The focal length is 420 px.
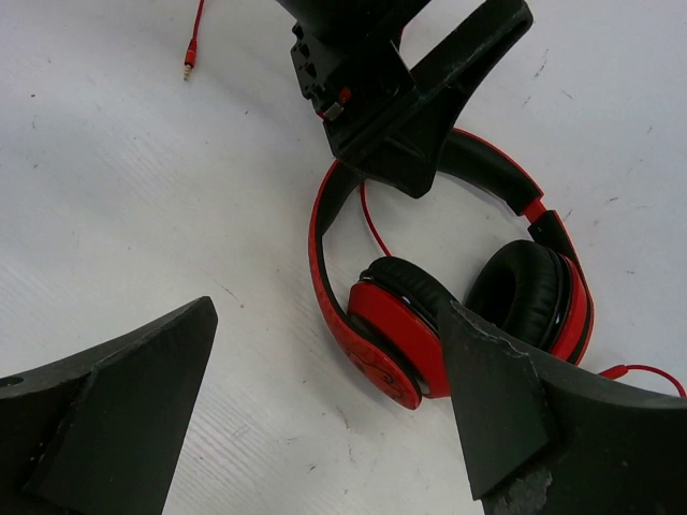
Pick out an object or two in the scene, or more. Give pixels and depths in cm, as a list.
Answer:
- headphones (388, 321): 22.1 cm

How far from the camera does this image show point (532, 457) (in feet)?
0.27

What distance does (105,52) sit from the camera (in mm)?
330

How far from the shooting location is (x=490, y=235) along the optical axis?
0.32 metres

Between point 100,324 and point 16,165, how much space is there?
0.14 m

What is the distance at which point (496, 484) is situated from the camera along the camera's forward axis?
9.8 cm

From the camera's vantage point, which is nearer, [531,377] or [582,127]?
[531,377]

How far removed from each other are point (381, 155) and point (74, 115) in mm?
248

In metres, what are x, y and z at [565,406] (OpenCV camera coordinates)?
(0.037, 0.024, 0.070)

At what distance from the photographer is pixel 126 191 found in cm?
30.3

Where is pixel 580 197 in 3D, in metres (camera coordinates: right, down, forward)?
(0.187, -0.052, 0.329)

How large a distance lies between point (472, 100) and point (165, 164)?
0.814 feet

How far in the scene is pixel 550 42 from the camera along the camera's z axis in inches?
14.32

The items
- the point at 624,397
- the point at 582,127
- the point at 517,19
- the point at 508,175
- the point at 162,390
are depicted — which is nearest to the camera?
the point at 624,397

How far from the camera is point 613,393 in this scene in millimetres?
72

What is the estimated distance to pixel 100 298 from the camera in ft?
0.93

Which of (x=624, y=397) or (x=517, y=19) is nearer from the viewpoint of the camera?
(x=624, y=397)

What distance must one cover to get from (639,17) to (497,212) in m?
0.24
